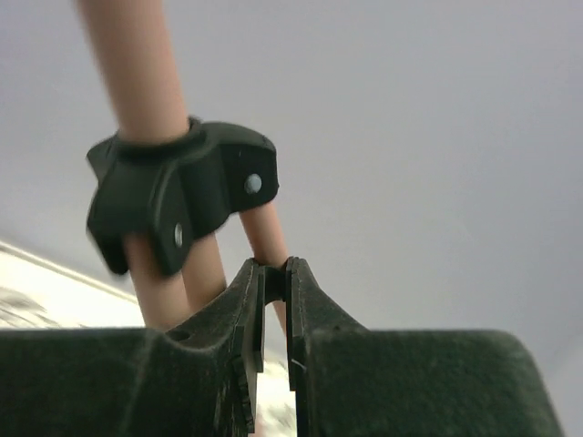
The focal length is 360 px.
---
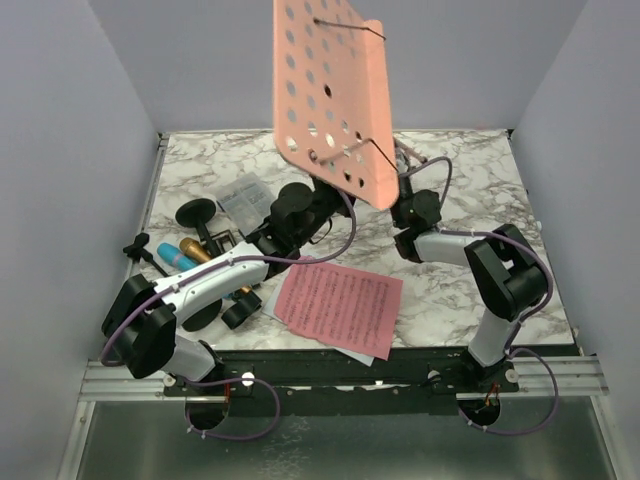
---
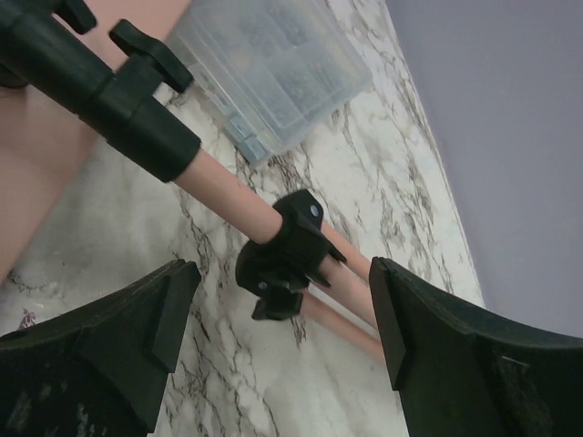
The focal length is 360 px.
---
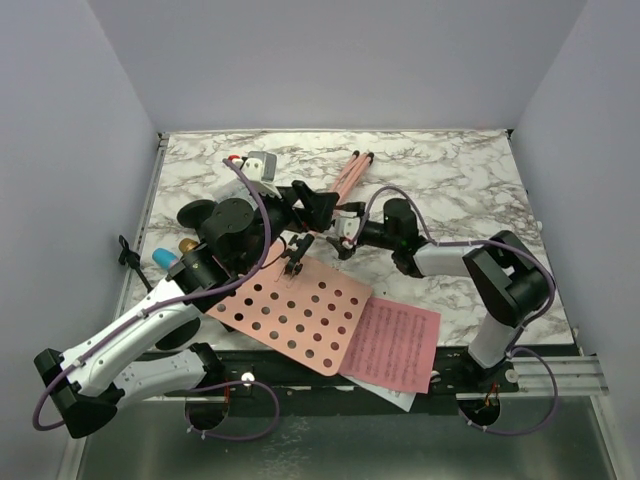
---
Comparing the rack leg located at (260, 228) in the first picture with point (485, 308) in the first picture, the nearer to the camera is the rack leg located at (260, 228) in the first picture.
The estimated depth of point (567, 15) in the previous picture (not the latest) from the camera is 44.6 cm.
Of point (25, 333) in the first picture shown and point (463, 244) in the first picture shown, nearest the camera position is point (25, 333) in the first picture shown.
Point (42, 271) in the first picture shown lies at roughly 47.3 cm from the camera.
